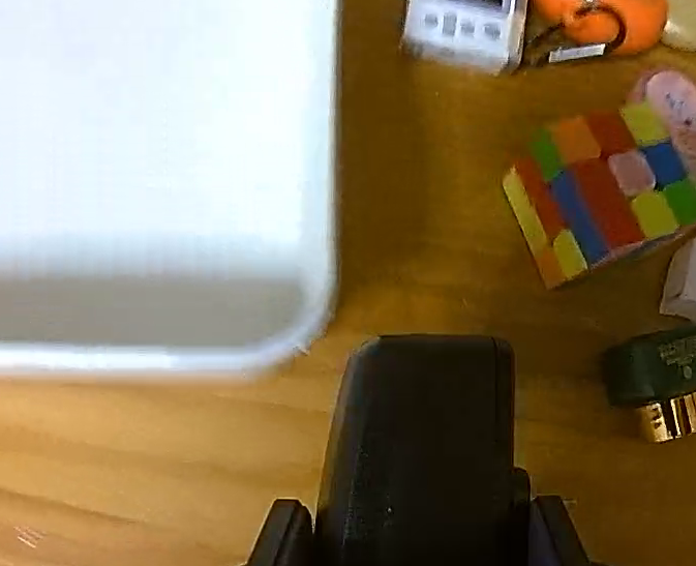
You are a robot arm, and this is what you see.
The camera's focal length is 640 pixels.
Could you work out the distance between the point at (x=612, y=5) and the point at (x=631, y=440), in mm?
approx. 200 mm
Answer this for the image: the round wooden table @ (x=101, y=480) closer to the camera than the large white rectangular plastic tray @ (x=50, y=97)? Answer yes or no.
yes
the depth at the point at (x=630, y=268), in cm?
approx. 27.0 cm
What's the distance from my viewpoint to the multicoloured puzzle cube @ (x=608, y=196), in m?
approx. 0.217 m
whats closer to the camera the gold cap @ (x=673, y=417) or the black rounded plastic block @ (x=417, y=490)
the black rounded plastic block
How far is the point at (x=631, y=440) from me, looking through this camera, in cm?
approx. 24.7 cm
